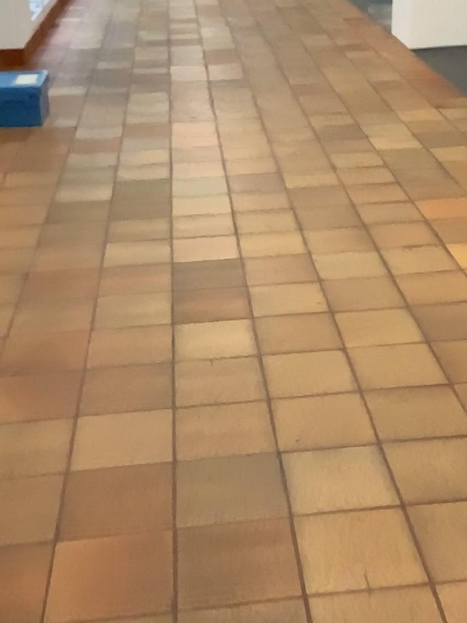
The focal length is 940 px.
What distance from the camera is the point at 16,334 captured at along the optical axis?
2940mm

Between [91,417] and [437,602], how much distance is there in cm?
107

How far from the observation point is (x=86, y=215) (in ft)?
12.7

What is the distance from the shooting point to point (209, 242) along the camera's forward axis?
3.55 m

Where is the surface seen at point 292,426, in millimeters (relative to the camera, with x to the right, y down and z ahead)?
(152, 294, 2411)

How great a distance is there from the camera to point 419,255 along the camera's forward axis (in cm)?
336

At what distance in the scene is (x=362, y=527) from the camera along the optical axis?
2029 millimetres

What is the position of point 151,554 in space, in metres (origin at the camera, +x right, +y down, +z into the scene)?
(-0.17, 0.51, 2.01)

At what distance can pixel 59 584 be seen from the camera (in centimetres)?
194

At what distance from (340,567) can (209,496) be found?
15.0 inches

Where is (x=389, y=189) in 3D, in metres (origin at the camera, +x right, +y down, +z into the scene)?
(0.68, -0.53, 4.04)

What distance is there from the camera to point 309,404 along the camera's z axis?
250cm

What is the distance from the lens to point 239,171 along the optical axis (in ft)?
14.2

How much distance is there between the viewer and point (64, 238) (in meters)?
3.66
